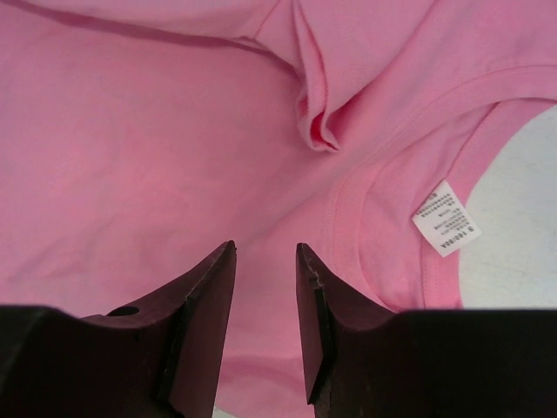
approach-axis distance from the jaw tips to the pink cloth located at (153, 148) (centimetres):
8.9
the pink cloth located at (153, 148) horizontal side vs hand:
left
